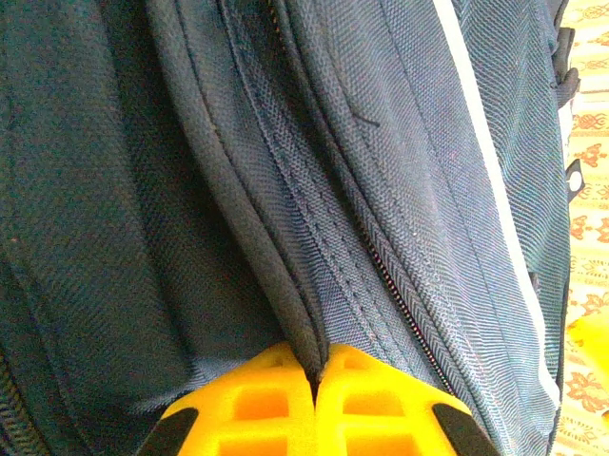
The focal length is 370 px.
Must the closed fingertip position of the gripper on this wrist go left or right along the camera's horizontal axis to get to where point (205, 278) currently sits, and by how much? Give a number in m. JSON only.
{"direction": "left", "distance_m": 0.025}

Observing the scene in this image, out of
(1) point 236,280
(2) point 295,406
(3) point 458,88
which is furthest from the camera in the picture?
(3) point 458,88

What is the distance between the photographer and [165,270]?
0.265 feet

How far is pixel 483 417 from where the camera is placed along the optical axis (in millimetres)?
120

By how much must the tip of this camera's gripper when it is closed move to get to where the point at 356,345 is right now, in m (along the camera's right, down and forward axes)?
(0.011, -0.004, 0.002)

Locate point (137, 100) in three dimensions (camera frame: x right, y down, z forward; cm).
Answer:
(-3.4, -2.5, 7.2)

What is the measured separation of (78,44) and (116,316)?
2.06 inches

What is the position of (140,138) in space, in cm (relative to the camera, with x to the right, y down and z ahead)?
(-3.4, -1.8, 7.4)

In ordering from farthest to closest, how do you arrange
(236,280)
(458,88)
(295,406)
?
1. (458,88)
2. (236,280)
3. (295,406)

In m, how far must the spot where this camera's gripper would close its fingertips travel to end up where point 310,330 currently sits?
0.019

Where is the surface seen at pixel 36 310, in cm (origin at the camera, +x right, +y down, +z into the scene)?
(-5.2, 1.6, 7.1)

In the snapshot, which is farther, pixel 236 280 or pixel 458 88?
pixel 458 88

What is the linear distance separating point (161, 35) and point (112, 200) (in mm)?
32

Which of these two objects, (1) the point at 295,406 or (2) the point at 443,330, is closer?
(1) the point at 295,406

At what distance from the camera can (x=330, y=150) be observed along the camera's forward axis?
83 millimetres

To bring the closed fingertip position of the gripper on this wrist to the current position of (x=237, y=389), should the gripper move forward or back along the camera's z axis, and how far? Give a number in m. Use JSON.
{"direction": "back", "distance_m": 0.024}

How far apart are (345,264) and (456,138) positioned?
61mm

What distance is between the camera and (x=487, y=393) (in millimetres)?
121

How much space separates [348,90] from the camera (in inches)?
3.22

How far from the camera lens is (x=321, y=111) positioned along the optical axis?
0.080 meters

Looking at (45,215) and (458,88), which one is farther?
(458,88)

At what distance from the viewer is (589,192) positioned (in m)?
0.687

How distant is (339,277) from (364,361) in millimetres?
20

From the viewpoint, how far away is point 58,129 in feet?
0.221

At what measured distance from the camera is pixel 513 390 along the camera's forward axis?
14.2 centimetres

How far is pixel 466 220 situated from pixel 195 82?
0.304 feet

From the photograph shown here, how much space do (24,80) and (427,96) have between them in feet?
0.318
